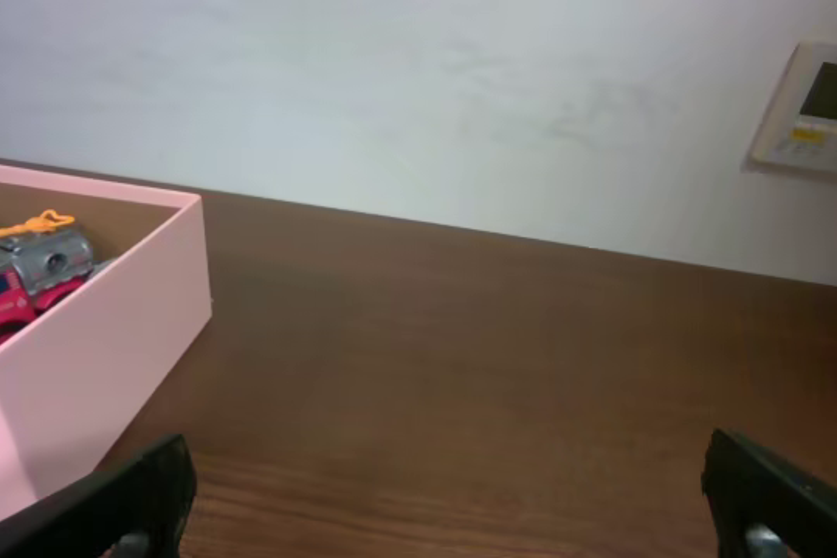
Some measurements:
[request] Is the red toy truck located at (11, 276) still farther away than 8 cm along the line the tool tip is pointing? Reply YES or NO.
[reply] YES.
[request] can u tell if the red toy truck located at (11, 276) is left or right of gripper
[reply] That's left.
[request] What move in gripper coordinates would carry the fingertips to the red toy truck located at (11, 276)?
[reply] Go 26.2 cm left, 5.5 cm down and 20.4 cm forward.
